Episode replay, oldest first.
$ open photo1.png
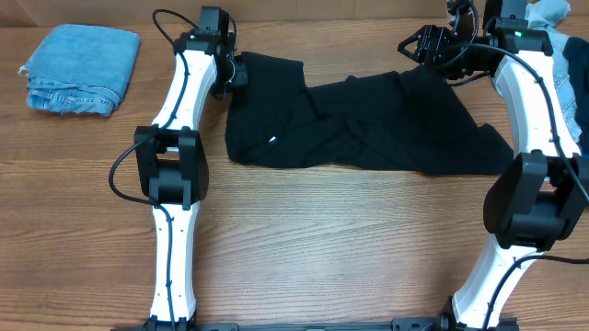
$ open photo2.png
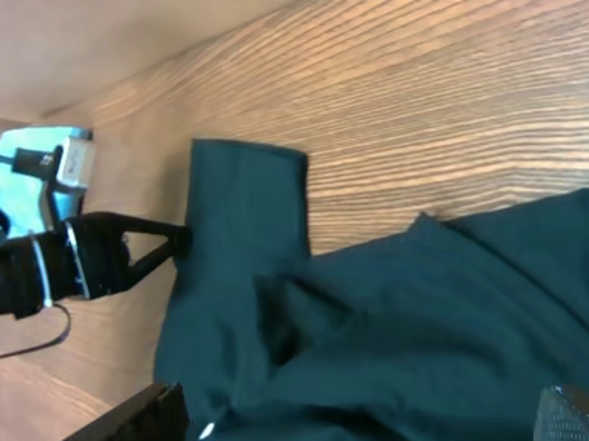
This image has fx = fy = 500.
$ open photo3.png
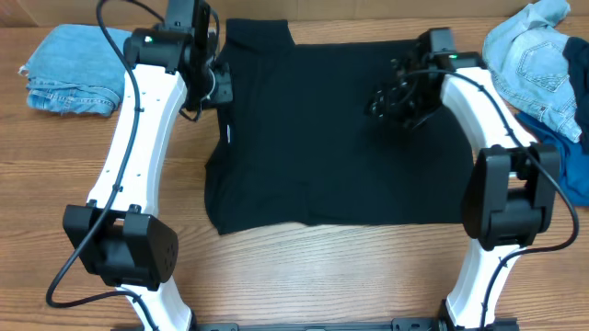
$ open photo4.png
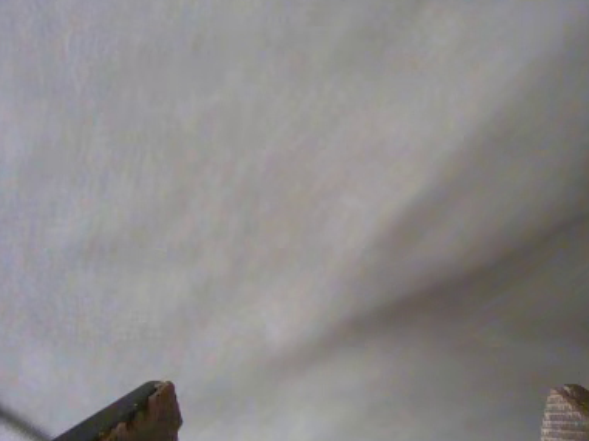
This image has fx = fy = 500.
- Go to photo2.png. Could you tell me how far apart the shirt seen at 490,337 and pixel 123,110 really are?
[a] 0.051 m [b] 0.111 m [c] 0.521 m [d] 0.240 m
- c
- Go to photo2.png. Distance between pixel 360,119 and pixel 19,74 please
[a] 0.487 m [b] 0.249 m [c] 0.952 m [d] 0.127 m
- a
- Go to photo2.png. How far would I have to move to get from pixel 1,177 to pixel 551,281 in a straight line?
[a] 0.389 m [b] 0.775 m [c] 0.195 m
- b
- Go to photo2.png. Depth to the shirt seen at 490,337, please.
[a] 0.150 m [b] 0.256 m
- b
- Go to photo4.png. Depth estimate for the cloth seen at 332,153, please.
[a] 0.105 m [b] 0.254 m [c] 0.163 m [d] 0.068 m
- c
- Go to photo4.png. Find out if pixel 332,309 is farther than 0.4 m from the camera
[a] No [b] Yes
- a
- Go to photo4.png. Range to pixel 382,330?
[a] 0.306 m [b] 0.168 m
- b
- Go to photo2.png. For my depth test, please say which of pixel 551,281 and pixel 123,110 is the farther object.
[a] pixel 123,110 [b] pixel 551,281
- a
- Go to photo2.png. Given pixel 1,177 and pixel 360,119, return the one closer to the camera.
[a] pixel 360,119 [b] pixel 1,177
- a
